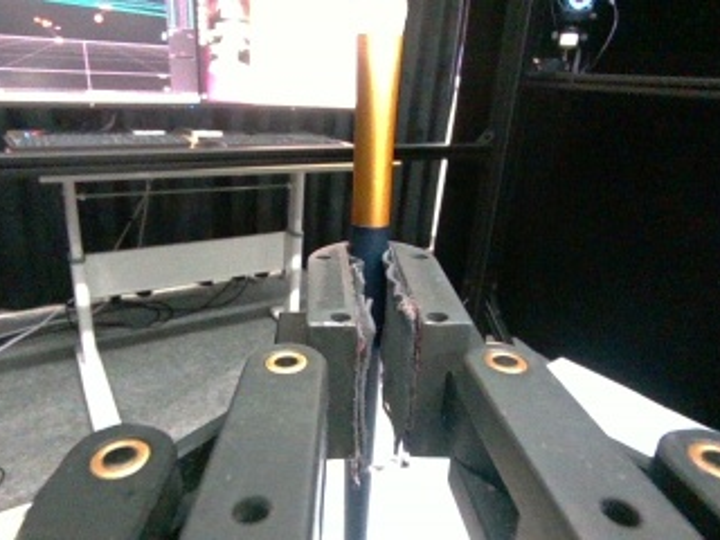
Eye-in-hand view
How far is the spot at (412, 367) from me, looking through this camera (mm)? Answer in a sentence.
The camera sees the spot at (412, 367) at a depth of 80mm.
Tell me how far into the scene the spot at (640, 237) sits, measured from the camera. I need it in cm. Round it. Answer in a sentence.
From where the picture was taken, the spot at (640, 237) is about 122cm away.
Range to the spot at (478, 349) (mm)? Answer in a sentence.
Measured from the camera, the spot at (478, 349) is 76mm away.
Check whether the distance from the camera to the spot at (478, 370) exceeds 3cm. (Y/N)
Y.
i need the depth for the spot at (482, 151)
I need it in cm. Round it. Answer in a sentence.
From the viewpoint of this photo, the spot at (482, 151) is 144cm away.
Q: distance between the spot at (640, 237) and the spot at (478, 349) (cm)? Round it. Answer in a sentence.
The Euclidean distance from the spot at (640, 237) to the spot at (478, 349) measures 131cm.
